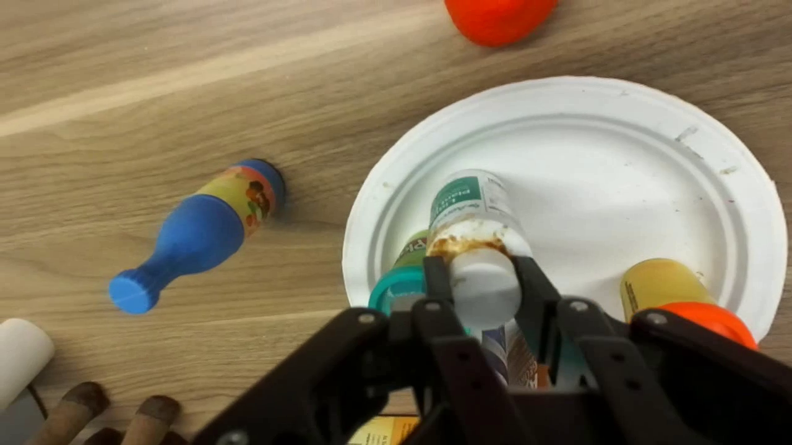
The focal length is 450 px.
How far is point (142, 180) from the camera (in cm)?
27.6
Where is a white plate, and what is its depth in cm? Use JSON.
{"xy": [594, 178], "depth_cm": 22.6}
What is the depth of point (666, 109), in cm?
18.7
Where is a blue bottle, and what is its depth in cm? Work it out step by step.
Pixel: (200, 230)
Opposite edges: (174, 208), (217, 265)
Apparent size = sqrt((217 - 174)^2 + (265 - 208)^2) = 71 px
Real size: about 3.2 cm
Depth = focal length * real size / apparent size = 450 * 3.2 / 71 = 20.3 cm
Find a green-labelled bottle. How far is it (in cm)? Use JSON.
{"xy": [460, 197], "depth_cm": 19.7}
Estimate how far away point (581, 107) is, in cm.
19.3
